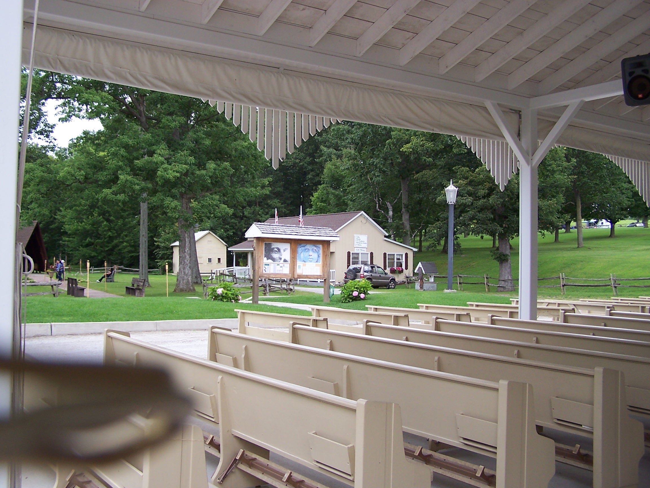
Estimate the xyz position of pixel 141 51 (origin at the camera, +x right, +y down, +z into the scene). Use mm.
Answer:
(-1688, -1771, 5223)

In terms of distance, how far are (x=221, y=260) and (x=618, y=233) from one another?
3642 cm

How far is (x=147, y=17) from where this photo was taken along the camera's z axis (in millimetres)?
4801

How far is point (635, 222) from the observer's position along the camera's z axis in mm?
67688

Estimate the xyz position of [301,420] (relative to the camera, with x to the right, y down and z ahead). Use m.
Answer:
(-0.11, 0.79, 2.55)

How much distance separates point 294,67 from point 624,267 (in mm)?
32976

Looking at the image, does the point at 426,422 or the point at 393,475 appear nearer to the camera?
the point at 393,475

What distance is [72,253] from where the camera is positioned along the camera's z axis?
46.3m

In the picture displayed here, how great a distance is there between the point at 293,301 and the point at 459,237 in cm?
4172

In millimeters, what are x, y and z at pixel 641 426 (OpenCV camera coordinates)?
(1706, 984, 3059)

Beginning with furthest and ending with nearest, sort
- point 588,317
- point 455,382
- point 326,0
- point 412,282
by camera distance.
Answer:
point 412,282 → point 588,317 → point 326,0 → point 455,382

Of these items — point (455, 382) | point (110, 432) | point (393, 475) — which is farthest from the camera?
point (455, 382)

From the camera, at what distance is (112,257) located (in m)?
46.5

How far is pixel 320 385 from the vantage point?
3598mm

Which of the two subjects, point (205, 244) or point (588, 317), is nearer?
point (588, 317)

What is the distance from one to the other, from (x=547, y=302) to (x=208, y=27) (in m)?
8.09

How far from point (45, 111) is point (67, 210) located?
4.78 meters

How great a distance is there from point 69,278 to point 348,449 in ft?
67.9

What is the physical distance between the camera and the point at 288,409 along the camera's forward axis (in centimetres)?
263

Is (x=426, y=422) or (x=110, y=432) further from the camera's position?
(x=426, y=422)

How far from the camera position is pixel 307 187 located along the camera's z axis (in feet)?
194

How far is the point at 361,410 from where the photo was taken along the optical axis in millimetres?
2154

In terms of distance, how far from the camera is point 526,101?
745cm
